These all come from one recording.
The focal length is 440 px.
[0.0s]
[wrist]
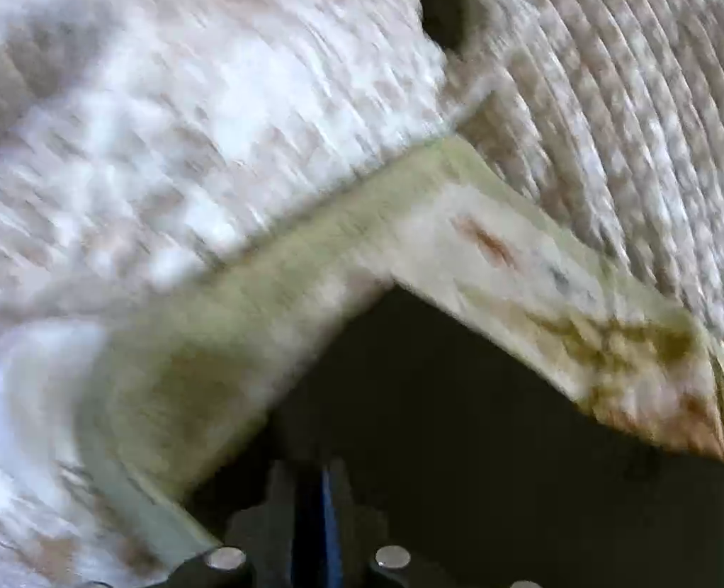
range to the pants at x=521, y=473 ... 17.7 cm
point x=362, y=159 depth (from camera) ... 32.3 cm
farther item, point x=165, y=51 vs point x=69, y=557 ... point x=165, y=51
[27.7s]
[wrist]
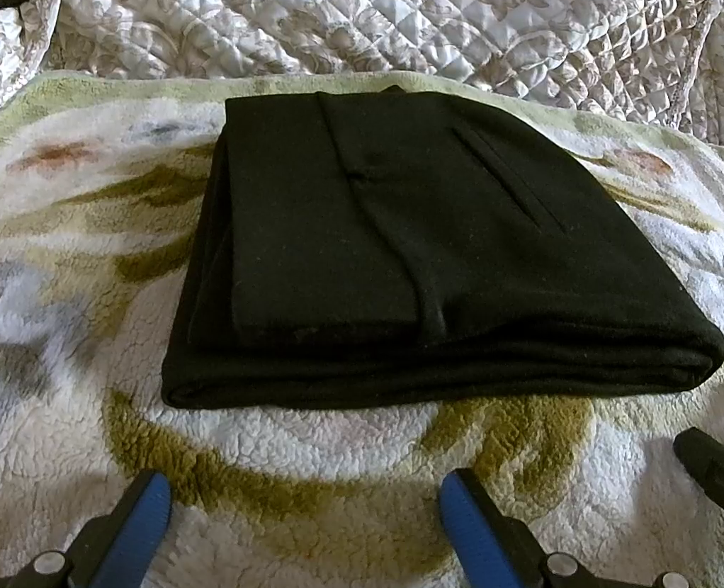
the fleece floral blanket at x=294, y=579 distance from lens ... 8.8 cm
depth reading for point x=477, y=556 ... 8.1 cm
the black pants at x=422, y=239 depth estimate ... 14.2 cm
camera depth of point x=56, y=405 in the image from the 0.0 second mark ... 13.0 cm
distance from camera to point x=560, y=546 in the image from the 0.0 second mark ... 15.3 cm
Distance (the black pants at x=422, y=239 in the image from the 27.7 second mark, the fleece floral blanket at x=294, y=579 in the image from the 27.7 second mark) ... 10.8 cm
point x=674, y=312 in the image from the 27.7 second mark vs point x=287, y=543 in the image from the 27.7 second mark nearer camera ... point x=287, y=543 in the image from the 27.7 second mark
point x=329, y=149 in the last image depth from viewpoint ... 18.3 cm
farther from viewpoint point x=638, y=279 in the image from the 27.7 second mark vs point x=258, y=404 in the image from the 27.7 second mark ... point x=638, y=279 in the image from the 27.7 second mark
